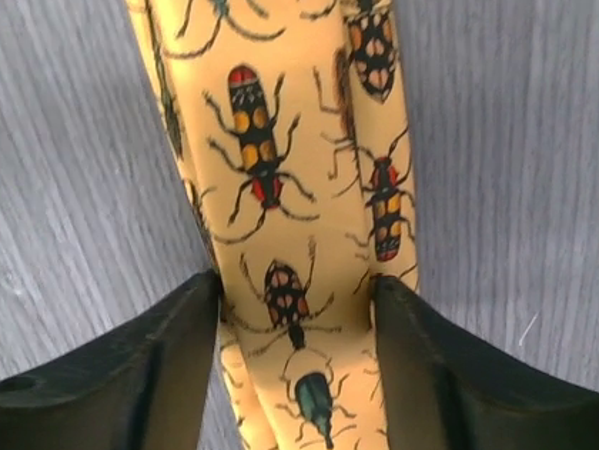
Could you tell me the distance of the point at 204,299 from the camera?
12.8 centimetres

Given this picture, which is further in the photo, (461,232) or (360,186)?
(461,232)

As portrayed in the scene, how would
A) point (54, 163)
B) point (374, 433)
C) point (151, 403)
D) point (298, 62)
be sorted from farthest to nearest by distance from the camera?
1. point (374, 433)
2. point (54, 163)
3. point (298, 62)
4. point (151, 403)

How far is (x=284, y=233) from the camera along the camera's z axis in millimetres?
125

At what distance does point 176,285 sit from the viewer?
152 millimetres

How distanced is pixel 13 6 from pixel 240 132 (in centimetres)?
5.4

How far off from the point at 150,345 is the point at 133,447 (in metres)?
0.02

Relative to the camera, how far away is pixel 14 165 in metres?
0.13

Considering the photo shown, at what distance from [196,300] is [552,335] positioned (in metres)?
0.12

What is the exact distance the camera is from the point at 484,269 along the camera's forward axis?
15.8cm

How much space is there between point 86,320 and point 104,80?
0.07 m

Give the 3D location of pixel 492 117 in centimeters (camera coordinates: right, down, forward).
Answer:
(4.7, -2.6, 13.5)

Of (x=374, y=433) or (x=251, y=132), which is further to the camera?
(x=374, y=433)

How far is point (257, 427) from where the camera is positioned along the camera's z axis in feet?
0.52

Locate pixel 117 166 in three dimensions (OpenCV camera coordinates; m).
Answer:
(-0.044, -0.014, 0.134)

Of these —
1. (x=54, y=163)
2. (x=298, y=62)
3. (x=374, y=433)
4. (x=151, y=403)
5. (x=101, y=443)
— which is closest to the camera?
(x=101, y=443)

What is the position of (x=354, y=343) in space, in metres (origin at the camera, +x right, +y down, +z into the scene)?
(0.014, 0.030, 0.143)

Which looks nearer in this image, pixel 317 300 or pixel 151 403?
pixel 151 403

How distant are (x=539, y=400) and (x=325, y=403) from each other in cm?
9.0

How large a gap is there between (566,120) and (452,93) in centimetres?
3.1

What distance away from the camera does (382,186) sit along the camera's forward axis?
0.422 ft

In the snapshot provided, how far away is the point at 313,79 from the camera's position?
0.364 feet

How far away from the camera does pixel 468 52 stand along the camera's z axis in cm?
12.6
